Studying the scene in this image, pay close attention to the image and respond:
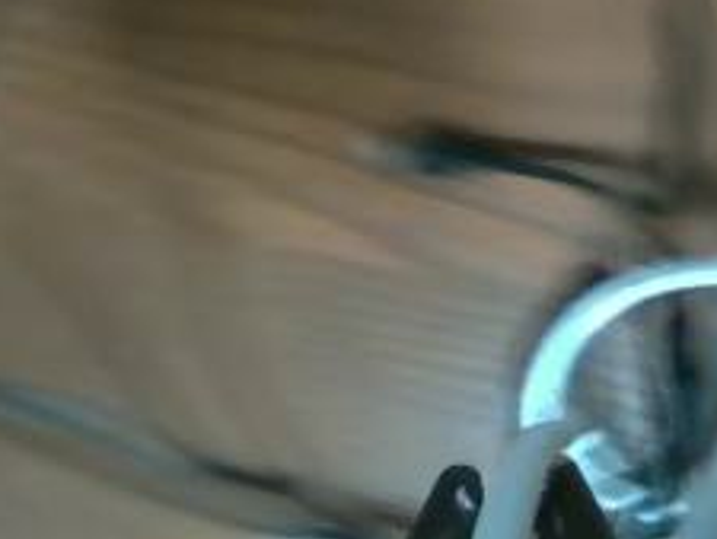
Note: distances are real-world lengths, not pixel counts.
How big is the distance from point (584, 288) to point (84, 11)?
193mm

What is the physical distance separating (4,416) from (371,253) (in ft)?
0.579

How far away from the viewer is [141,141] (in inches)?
13.36

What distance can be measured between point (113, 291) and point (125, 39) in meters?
0.083

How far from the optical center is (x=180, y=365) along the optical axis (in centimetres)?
34.3

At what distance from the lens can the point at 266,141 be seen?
0.311 metres

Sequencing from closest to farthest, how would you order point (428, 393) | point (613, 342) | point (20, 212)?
point (613, 342) < point (428, 393) < point (20, 212)

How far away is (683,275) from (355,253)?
0.096 meters

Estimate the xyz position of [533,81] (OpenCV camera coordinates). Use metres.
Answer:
(0.045, -0.048, 0.258)

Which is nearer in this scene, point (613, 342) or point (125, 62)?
point (613, 342)

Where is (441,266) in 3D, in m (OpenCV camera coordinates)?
(0.023, -0.001, 0.281)

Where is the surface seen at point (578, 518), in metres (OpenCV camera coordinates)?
(0.018, 0.020, 0.082)

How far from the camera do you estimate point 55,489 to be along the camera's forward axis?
386 mm

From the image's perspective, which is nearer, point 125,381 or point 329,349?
point 329,349

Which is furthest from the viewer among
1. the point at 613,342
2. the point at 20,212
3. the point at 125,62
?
the point at 20,212

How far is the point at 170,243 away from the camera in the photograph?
1.108 feet

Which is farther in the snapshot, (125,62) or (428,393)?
(125,62)

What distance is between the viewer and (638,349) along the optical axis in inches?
9.90

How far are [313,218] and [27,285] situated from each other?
0.426 ft

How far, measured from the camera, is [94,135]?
1.153 ft

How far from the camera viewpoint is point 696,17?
231 mm

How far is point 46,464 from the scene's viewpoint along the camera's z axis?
38.8 centimetres

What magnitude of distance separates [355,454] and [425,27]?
0.124 m
